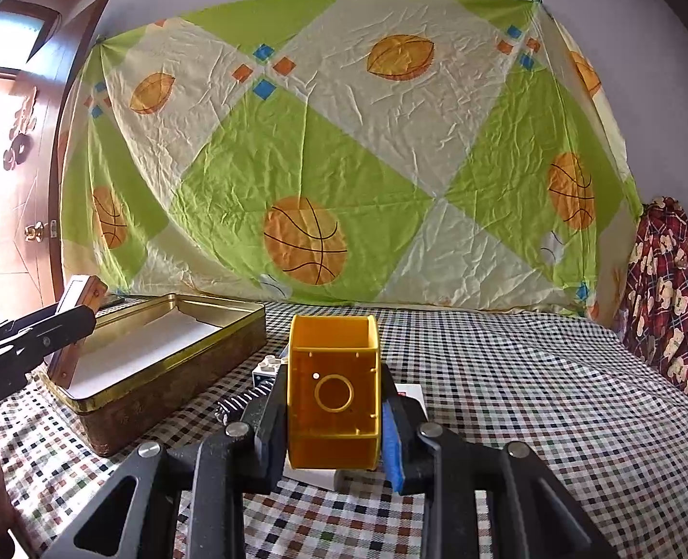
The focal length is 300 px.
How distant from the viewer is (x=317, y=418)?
93mm

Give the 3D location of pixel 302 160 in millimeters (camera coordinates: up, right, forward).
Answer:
(216, -72, 501)

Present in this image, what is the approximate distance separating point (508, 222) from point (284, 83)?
49.6 centimetres

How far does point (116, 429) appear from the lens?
0.503 ft

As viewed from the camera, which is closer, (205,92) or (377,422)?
(377,422)

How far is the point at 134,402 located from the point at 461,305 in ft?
1.71

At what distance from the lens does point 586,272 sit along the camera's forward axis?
461 millimetres

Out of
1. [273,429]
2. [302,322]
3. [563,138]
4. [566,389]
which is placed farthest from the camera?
[563,138]

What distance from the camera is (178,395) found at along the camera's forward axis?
0.23m

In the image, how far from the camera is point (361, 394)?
0.315 ft

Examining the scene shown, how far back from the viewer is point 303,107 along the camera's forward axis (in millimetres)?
484

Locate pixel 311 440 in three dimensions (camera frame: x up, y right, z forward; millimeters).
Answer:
(-54, -11, 89)

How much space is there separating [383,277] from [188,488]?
484mm

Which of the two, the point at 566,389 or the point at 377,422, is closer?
the point at 377,422

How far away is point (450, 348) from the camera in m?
0.38

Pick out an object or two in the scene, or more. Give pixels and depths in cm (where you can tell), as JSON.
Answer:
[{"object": "yellow open plastic box", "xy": [334, 394], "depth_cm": 9.6}, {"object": "white toy brick", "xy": [270, 367]}, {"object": "checked tablecloth", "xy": [521, 398], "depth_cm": 24.6}, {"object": "gold tin", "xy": [174, 365], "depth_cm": 22.1}]

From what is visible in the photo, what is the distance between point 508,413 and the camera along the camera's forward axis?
0.23 meters

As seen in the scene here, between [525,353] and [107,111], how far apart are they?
3.481 feet
